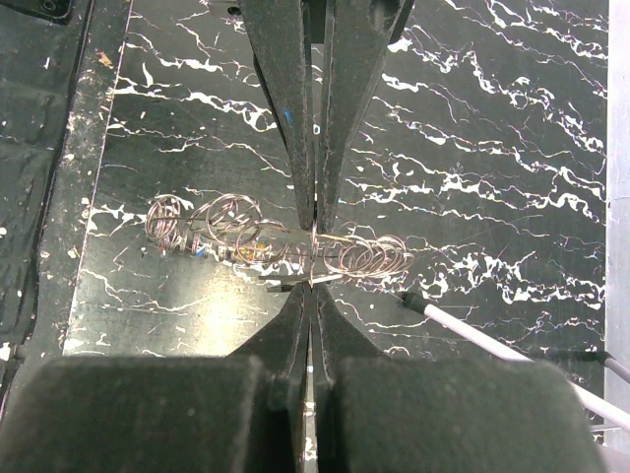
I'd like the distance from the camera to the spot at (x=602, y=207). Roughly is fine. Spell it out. Sixty centimetres
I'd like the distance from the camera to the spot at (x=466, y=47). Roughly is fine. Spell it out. Fifty-two centimetres
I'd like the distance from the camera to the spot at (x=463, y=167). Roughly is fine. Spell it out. Fifty centimetres
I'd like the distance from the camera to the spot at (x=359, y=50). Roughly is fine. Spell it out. Ten centimetres
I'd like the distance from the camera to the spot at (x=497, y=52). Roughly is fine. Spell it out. Fifty-four centimetres
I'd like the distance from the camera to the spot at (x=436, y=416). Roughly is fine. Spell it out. Three centimetres
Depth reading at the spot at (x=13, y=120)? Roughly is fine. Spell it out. Thirty-two centimetres
